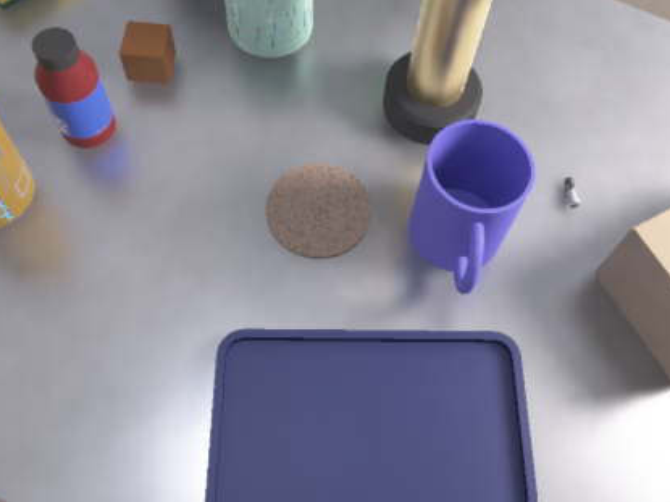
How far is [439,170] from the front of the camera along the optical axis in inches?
22.95

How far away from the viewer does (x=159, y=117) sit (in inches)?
25.28

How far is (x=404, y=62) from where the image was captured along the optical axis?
0.634m

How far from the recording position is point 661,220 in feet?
1.731

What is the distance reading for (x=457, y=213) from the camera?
512mm

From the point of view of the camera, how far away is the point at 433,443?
53.5 cm

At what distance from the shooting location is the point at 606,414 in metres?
0.551

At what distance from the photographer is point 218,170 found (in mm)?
623

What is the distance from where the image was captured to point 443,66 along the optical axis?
569mm
